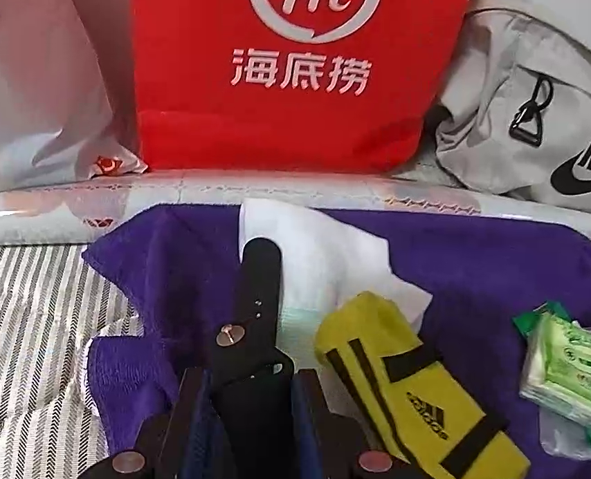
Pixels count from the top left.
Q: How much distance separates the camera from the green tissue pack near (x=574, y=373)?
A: approximately 20.6 cm
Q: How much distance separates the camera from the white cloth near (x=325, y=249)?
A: approximately 22.4 cm
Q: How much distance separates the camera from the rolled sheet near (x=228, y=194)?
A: approximately 25.1 cm
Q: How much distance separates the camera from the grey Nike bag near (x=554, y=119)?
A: approximately 31.4 cm
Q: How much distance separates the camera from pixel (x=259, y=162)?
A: approximately 32.3 cm
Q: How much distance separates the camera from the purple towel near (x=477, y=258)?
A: approximately 29.0 cm
